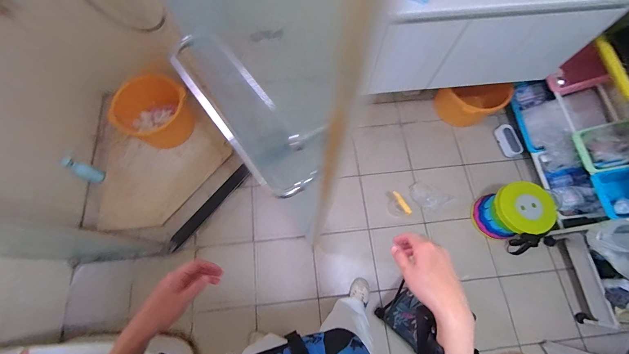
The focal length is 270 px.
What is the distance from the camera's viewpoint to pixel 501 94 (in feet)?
4.811

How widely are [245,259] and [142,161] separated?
2.721 feet

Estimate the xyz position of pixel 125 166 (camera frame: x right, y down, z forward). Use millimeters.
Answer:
(-1080, -62, 1536)

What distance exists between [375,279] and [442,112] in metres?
1.038

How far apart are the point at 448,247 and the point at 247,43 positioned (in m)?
1.558

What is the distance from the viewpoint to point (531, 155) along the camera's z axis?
1482mm

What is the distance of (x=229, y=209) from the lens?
4.829 ft

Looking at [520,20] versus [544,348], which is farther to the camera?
[544,348]

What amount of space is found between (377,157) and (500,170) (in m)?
0.704

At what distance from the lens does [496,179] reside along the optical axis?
152.1 cm

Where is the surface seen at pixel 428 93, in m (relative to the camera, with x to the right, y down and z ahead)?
(0.683, -0.499, 1.615)

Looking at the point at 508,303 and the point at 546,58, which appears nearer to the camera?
the point at 546,58

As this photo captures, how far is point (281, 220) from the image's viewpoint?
1.467 meters

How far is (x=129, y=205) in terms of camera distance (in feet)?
4.818

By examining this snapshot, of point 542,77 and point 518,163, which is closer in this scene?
point 542,77

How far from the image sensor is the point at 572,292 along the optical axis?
4.376 ft

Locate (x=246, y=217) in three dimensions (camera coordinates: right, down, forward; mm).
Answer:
(-373, 221, 1464)

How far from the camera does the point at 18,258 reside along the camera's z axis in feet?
3.675

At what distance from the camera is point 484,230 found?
142.4 cm

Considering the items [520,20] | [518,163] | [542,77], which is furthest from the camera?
[518,163]

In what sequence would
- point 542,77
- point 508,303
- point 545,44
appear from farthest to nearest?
point 508,303 → point 542,77 → point 545,44

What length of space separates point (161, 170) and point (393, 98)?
1.445 meters

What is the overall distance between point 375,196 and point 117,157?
148.8 centimetres
